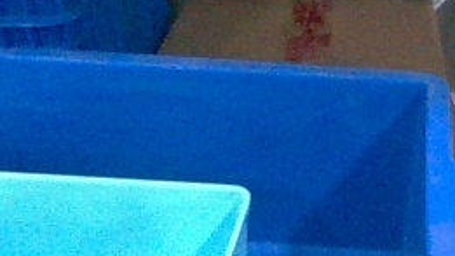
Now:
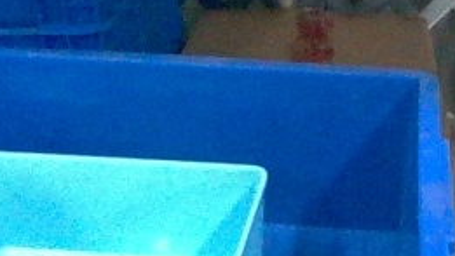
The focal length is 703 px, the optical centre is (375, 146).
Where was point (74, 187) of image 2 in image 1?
[29, 208]
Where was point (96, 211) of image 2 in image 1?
[57, 235]
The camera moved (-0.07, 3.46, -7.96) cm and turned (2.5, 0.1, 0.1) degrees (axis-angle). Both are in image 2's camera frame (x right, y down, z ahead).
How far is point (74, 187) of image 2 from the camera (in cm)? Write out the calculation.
Same point in image 1: (29, 208)
Lens distortion: small
Without the rotation = (29, 208) rotated by (-2.5, -0.1, -0.1) degrees = (26, 240)
Parallax in y = 240 − 187 = 53 px
Pixels from centre = 240 − 146 = 94 px
Depth = (focal length × move down − pixels from centre × move ahead) ÷ parallax = (703 × 3.46 − 94 × (-7.96)) ÷ 53 = (2432.38 − (-748.24)) ÷ 53 = 3180.62 ÷ 53 = 60.0 cm
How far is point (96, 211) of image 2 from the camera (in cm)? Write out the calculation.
Same point in image 1: (57, 235)
Lens distortion: small
Without the rotation = (57, 235) rotated by (-2.5, -0.1, -0.1) degrees = (54, 267)
Parallax in y = 267 − 211 = 56 px
Pixels from centre = 267 − 146 = 121 px
Depth = (focal length × move down − pixels from centre × move ahead) ÷ parallax = (703 × 3.46 − 121 × (-7.96)) ÷ 56 = (2432.38 − (-963.16)) ÷ 56 = 3395.54 ÷ 56 = 60.6 cm
